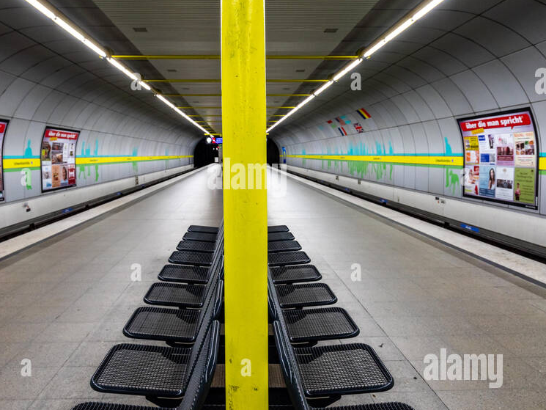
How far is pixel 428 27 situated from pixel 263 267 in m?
8.46

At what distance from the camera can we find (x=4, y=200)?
11.2 meters

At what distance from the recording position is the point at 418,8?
7.12 meters

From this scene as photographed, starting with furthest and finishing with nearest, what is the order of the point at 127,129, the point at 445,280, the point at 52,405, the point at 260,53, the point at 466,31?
1. the point at 127,129
2. the point at 466,31
3. the point at 445,280
4. the point at 52,405
5. the point at 260,53

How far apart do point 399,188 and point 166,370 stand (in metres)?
15.0

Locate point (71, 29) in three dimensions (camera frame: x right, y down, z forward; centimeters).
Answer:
(-350, -302, 750)

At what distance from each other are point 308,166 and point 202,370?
120 ft

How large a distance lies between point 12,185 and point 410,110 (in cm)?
1234

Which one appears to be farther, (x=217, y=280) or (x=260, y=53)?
(x=217, y=280)

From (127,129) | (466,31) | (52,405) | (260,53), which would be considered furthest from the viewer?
(127,129)

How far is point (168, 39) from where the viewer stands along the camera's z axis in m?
10.2

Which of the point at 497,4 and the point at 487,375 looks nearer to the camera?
the point at 487,375

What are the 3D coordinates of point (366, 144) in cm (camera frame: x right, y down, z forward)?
(435, -280, 2110)

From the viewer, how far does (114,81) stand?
14.1m

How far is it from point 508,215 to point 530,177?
0.97m

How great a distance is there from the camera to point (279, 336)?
2.96m

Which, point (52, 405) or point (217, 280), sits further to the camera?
point (217, 280)

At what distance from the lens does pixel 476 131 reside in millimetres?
11675

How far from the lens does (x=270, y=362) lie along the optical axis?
152 inches

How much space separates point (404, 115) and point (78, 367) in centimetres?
1400

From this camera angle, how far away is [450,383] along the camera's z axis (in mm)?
3740

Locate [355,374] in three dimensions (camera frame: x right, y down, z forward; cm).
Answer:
(54, 112, 295)

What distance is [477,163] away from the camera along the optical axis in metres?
11.7
